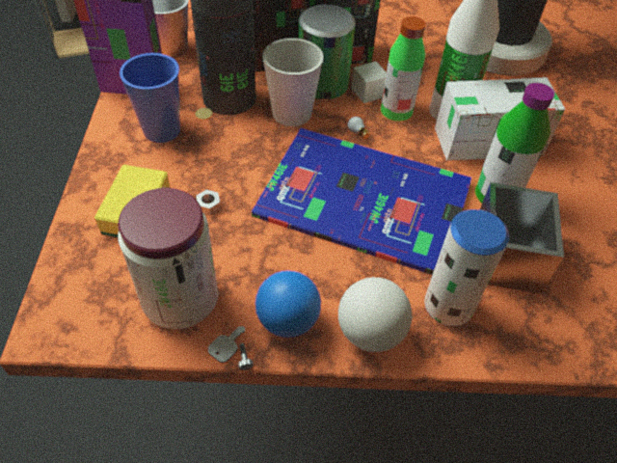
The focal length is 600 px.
Input: Can you tell how far the bulb at <358, 127> is from the camera? No need to be exact.
Output: 80cm
Input: Can you tell how far the nut at <208, 198> is from the camera? No need to be exact.
Output: 72cm
Input: Can you tell how far the key at <225, 345> is from the camera? No need to be exact.
Output: 60cm
Input: Can you tell how far the block at <368, 82> is from the camera? No need to be exact.
Output: 83cm
Input: Can you tell how far pixel <279, 82> is from the camera? No need to be exact.
Output: 75cm
Input: Can you tell how far pixel <458, 384> is from the camera? No need to be exact.
Output: 60cm
Input: Please estimate how far the block at <368, 82> lies from the bulb at <358, 127>. No need to be exact.
Output: 8cm
